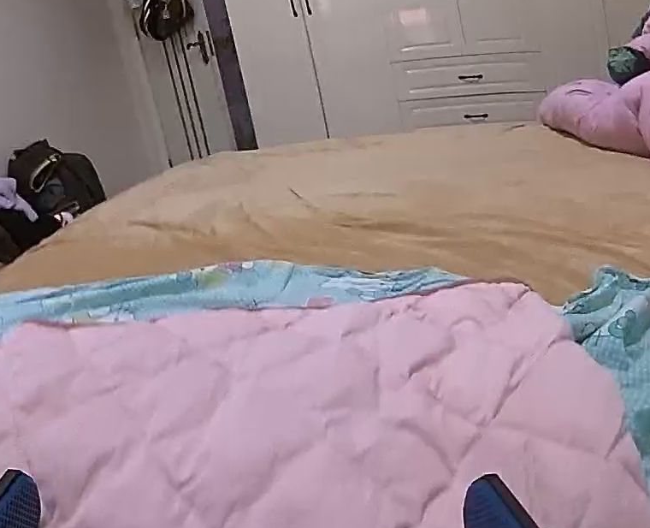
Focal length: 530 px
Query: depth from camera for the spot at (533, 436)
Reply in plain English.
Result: Roughly 0.23 meters from the viewpoint.
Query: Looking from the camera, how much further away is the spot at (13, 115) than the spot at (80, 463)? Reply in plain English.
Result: Estimated 2.05 meters.
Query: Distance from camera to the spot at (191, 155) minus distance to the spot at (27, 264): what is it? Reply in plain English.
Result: By about 2.45 meters.
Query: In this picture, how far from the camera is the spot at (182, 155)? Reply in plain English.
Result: It's about 3.52 meters away.
